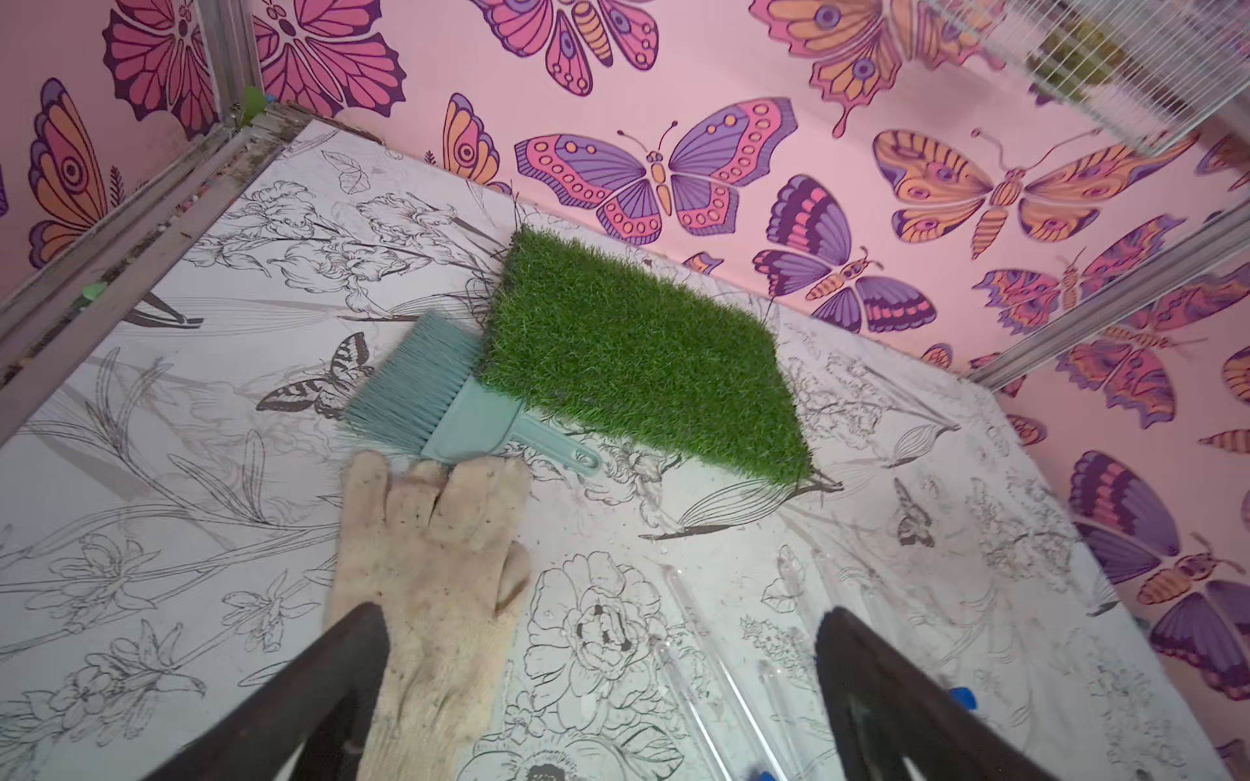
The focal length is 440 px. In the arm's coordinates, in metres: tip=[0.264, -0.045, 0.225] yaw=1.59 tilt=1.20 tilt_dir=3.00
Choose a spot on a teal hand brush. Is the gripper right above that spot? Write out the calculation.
Teal hand brush: pixel (423, 408)
Going straight down, the gripper lands at: (463, 720)
Gap right in the image ≈ -0.068 m
Gap up in the image ≈ 0.181 m
Image right, in the arm's axes = (cos(yaw), sin(yaw)) = (cos(1.59), sin(1.59)) = (-0.019, 1.000)
Image up, in the arm's axes = (-sin(yaw), cos(yaw)) = (-1.000, -0.019)
Move = gap right × image right + gap up × image up = -0.068 × (-0.019, 1.000) + 0.181 × (-1.000, -0.019) = (-0.180, -0.071) m
Target = tip + move = (0.264, -0.045) + (-0.180, -0.071) = (0.084, -0.116) m
Length of the move = √((-0.180)² + (-0.071)²) = 0.193 m
Lined up (within 0.02 m)? 0.193 ≥ 0.02, so no
